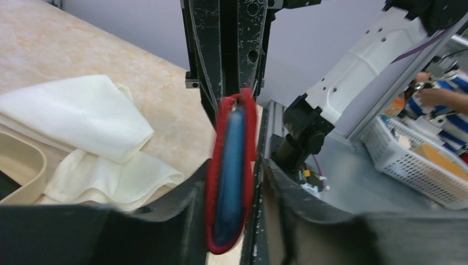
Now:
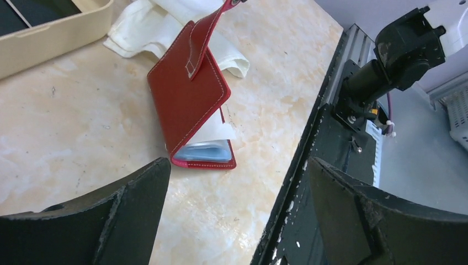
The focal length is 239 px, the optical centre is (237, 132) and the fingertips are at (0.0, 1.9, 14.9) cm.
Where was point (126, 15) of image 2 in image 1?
[60, 170]
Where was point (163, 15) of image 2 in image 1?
[96, 157]
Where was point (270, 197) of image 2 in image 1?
out of view
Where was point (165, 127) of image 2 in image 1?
out of view
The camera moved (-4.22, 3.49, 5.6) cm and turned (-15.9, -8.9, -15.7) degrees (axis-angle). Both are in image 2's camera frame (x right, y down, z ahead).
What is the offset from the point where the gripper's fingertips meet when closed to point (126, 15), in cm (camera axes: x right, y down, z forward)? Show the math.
Match in image 1: (60, 170)
Lens distortion: small
Corrected for the turn = (60, 170) rotated by (15.9, 8.9, 15.7) degrees = (114, 63)
Shift in y = 63 - 15 = 48 px
Pixels from centre = 63 - 132 = -69 px
Depth = (focal length × move down - pixels from centre × move ahead) / shift = (239 × 3.49 - (-69) × 5.6) / 48 = (834.11 - (-386.4)) / 48 = 1220.51 / 48 = 25.4 cm
Right of the camera ≈ -12.0 cm
Down from the camera ≈ -12.6 cm
Offset = (right, down, depth) - fingertips = (-12.0, -12.6, 25.4) - (0.0, 1.9, 14.9) = (-12.0, -14.5, 10.5) cm
Between the fingers? no
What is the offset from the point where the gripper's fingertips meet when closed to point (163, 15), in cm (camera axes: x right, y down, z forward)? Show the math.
Match in image 1: (96, 157)
Lens distortion: small
Corrected for the turn = (96, 157) rotated by (15.9, 8.9, 15.7) degrees = (146, 59)
Shift in y = 59 - 15 = 44 px
Pixels from centre = 59 - 132 = -73 px
Depth = (focal length × move down - pixels from centre × move ahead) / shift = (239 × 3.49 - (-73) × 5.6) / 44 = (834.11 - (-408.8)) / 44 = 1242.91 / 44 = 28.2 cm
Right of the camera ≈ -8.8 cm
Down from the camera ≈ -14.0 cm
Offset = (right, down, depth) - fingertips = (-8.8, -14.0, 28.2) - (0.0, 1.9, 14.9) = (-8.8, -15.9, 13.3) cm
Between the fingers? no
